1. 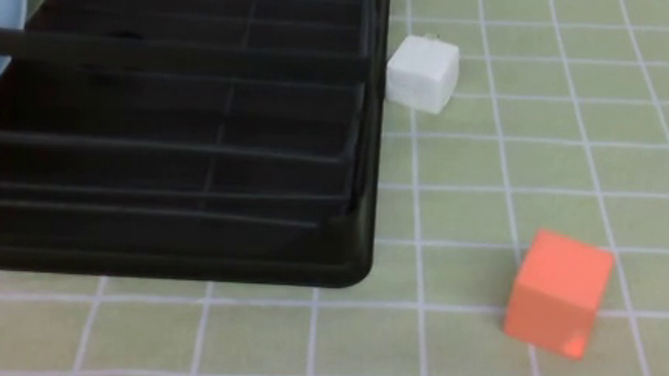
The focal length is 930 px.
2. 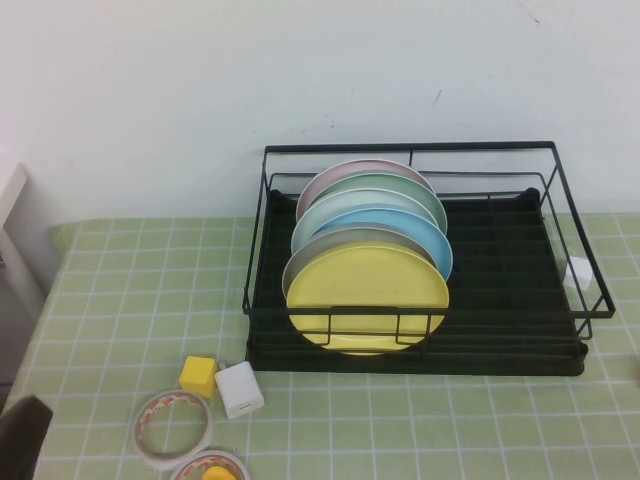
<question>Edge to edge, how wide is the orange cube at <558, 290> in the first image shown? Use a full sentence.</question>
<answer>The true width of the orange cube at <558, 290> in the first image shown is 1.5 inches.</answer>
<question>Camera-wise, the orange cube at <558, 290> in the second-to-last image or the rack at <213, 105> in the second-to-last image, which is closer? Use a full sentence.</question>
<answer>Weighing the orange cube at <558, 290> in the second-to-last image against the rack at <213, 105> in the second-to-last image for camera distance, the nearer is the orange cube.</answer>
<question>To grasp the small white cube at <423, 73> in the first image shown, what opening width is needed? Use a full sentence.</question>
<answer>The physical width of the small white cube at <423, 73> in the first image shown comes out to 1.8 inches.</answer>
